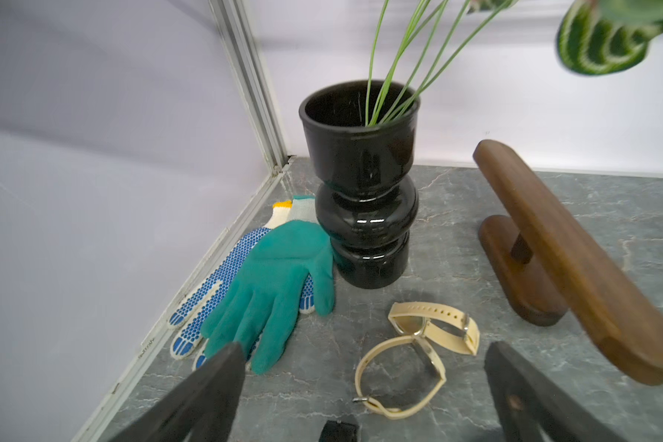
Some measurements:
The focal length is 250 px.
If the black ribbed vase at (363, 204) were exchanged with the blue-dotted glove at (208, 293), would the black ribbed vase at (363, 204) have to travel leftward in the camera's view?
Answer: Yes
The arm sets a ruler down so it separates the black ribbed vase at (363, 204) from the blue-dotted glove at (208, 293). Which side of the ruler is the blue-dotted glove at (208, 293) on in the image, left or right?
Answer: Left
What sign is the brown wooden stand at (578, 259)'s horizontal offset from centre if rightward counts as positive, positive or negative?
Answer: Positive
